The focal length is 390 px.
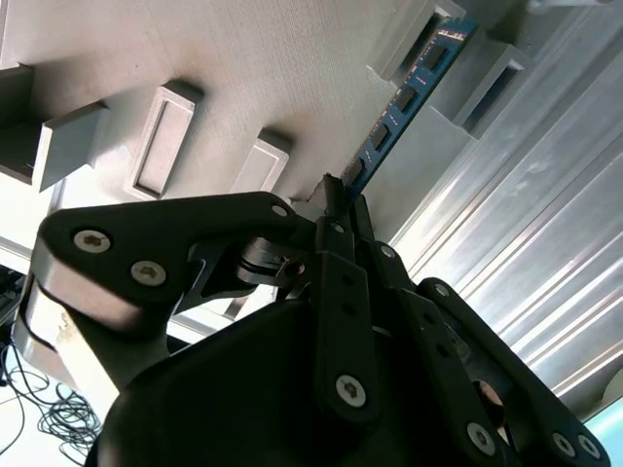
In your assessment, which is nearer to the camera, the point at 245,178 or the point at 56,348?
the point at 56,348

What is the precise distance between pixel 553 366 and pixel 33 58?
35.7cm

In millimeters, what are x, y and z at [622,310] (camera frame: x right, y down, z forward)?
(199, 51, 243)

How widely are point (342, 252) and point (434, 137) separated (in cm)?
10.2

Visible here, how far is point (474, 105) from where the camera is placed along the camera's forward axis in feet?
0.50

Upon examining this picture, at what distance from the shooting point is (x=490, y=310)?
24.6 cm

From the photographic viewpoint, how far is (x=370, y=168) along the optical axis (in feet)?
0.49

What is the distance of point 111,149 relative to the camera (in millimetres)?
193

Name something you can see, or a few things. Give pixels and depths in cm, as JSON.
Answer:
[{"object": "grey holder plate", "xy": [163, 141], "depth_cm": 18.0}]

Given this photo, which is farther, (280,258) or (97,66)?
(97,66)

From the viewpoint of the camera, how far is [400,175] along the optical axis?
0.642 feet

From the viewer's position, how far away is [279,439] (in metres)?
0.06

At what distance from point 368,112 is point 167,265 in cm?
13.1

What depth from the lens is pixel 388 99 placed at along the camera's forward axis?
0.18m

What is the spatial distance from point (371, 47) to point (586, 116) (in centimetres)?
11.0

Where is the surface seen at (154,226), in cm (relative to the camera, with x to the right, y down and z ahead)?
(-3.6, -0.1, 8.8)

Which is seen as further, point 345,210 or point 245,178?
point 245,178

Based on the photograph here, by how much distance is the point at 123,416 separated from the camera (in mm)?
54
